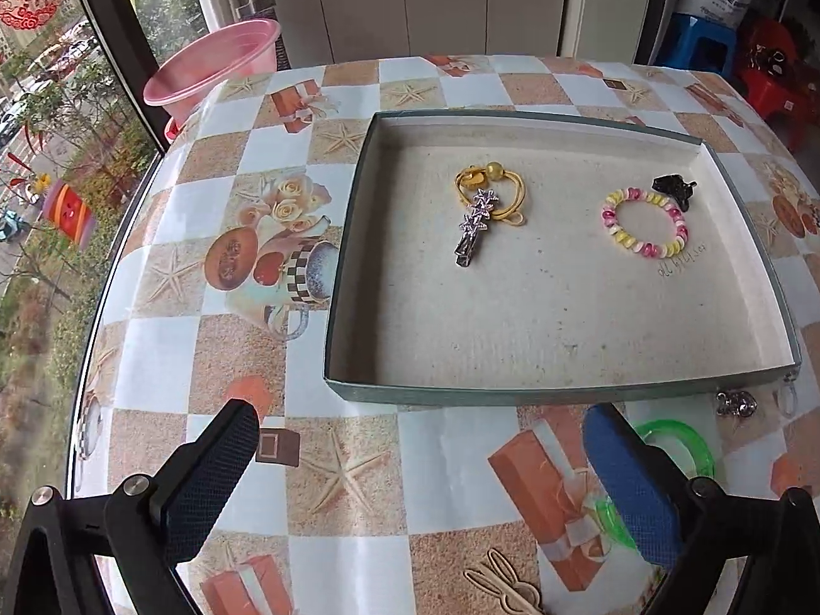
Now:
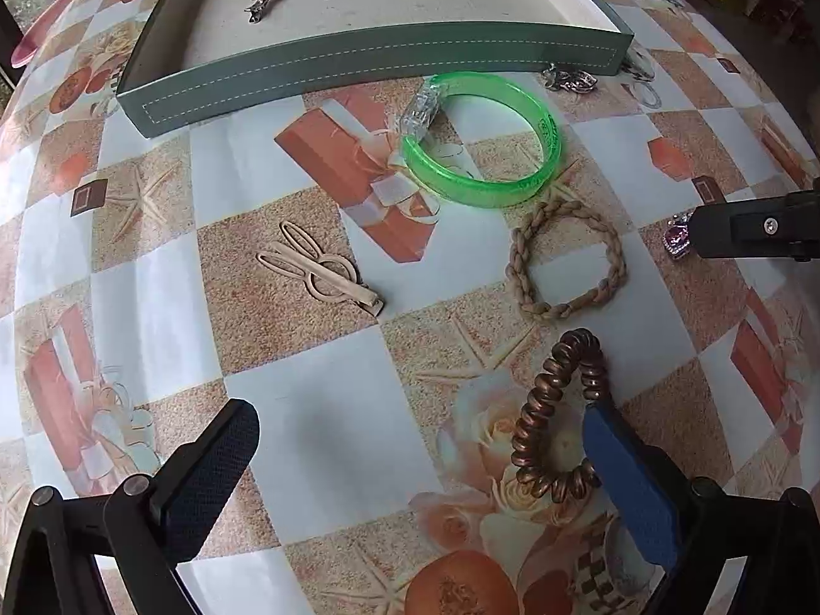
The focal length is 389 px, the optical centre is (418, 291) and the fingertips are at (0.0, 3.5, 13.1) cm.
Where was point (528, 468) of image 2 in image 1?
out of view
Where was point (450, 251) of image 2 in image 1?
[607, 583]
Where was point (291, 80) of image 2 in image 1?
[509, 397]
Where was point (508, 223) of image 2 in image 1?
[652, 565]
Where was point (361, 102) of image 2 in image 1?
[569, 430]
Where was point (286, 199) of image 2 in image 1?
[494, 528]
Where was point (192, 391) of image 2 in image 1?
out of view
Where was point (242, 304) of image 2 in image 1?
[445, 605]
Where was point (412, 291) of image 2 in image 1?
[573, 612]
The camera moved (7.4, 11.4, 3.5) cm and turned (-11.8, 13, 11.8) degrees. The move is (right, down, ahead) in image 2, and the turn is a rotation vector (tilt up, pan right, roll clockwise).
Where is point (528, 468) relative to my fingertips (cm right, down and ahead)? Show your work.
Match in image 1: out of view, so can't triangulate
Estimated depth ≈ 12.1 cm
Right of the camera ≈ 3.8 cm
Down from the camera ≈ 6.1 cm
From the fingertips = (right, down, depth) − fingertips = (3.8, 6.1, 12.1) − (0.0, 3.5, 13.1) = (3.8, 2.6, -1.0) cm
Would the fingertips close on that exact spot? no
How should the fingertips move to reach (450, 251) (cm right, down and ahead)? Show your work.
Match in image 1: (607, 583)
Lens distortion: too large to triangulate
Estimated depth ≈ 15.3 cm
Right of the camera = (x − centre x) × depth ÷ focal length = (450 − 418) × 15.3 ÷ 389 = 1.3 cm
Down from the camera = (y − centre y) × depth ÷ focal length = (251 − 291) × 15.3 ÷ 389 = -1.6 cm
From the fingertips = (right, down, depth) − fingertips = (1.3, -1.6, 15.3) − (0.0, 3.5, 13.1) = (1.3, -5.1, 2.2) cm
Would the fingertips close on that exact spot? no
